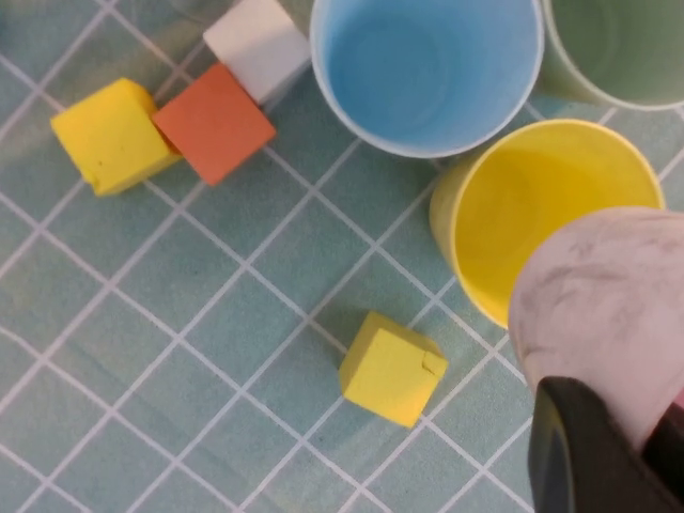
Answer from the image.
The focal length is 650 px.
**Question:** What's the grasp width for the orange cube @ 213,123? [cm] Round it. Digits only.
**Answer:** 4

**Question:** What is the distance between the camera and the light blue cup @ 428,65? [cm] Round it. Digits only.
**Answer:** 30

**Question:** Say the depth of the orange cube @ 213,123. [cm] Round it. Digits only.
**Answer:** 26

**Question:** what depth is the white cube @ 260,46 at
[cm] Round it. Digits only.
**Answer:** 27

